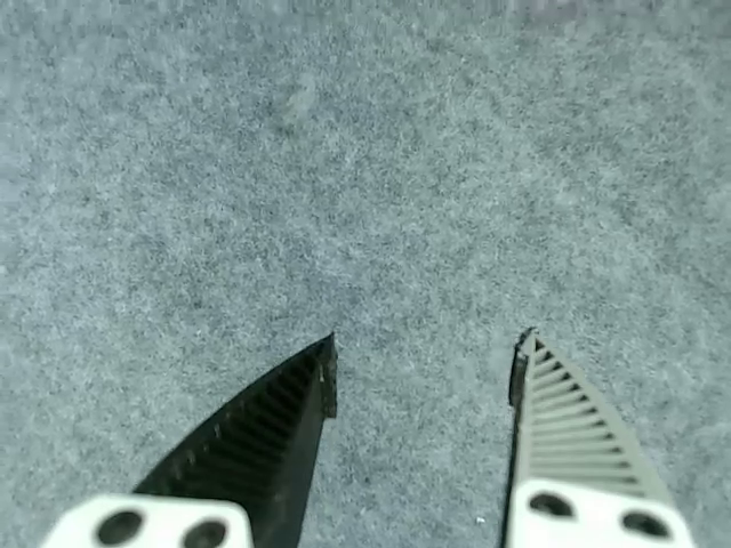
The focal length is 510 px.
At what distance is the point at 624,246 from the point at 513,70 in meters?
0.07

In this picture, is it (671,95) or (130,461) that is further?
(130,461)

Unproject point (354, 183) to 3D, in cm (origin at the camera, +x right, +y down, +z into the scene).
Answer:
(-0.4, -3.4, 19.3)

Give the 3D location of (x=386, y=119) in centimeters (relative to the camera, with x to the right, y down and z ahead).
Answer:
(0.8, -5.7, 19.1)

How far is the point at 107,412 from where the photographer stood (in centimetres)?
20.4

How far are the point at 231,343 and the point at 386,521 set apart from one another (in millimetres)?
90

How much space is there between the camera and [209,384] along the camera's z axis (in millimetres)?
200

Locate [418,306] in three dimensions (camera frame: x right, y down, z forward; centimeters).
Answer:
(2.0, 1.2, 19.2)

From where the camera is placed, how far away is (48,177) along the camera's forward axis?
202 mm

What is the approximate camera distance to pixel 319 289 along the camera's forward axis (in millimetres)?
195

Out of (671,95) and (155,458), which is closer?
(671,95)

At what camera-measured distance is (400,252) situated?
0.19 m

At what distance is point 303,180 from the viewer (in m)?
0.20

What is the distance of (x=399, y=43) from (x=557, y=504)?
0.539ft

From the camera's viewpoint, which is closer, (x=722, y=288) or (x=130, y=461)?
(x=722, y=288)

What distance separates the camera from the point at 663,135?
183mm

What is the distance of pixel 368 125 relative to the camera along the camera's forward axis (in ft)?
0.63

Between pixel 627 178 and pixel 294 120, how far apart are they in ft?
0.40

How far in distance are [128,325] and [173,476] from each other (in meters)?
0.14

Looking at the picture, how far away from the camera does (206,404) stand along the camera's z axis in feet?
0.66
